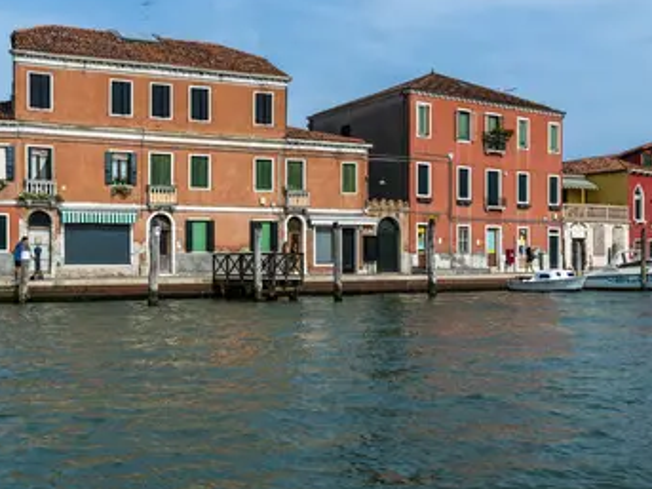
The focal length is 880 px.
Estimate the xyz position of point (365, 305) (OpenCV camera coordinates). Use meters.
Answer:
(1.15, 1.75, 25.21)

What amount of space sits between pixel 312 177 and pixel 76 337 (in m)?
18.8

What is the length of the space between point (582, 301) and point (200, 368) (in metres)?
18.5

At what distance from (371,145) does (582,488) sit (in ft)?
99.3

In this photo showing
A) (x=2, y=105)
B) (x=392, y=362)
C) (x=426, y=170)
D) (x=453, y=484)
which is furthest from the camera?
(x=426, y=170)

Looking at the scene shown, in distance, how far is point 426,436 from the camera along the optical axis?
7813mm

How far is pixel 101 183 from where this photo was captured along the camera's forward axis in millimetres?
30560

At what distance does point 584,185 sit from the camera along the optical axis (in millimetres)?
43390

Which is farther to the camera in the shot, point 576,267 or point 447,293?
point 576,267

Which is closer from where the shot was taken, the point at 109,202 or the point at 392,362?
the point at 392,362

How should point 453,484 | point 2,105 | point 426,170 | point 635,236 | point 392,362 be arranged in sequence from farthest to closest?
point 635,236 → point 426,170 → point 2,105 → point 392,362 → point 453,484

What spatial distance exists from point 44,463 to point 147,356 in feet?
21.1

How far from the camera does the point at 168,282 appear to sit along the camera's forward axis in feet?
89.4

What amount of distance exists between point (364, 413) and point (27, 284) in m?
18.1

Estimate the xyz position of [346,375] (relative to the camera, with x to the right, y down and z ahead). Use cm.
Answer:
(28, 172, 1151)

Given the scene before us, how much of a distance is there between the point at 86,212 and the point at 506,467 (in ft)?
84.0

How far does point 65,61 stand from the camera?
29.9 metres

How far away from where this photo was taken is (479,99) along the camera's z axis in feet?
126

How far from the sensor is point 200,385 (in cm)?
1070

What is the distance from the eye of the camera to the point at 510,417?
8605 millimetres

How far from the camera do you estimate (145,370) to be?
11967mm

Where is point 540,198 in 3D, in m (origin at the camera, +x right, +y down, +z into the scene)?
(9.90, -2.10, 40.16)
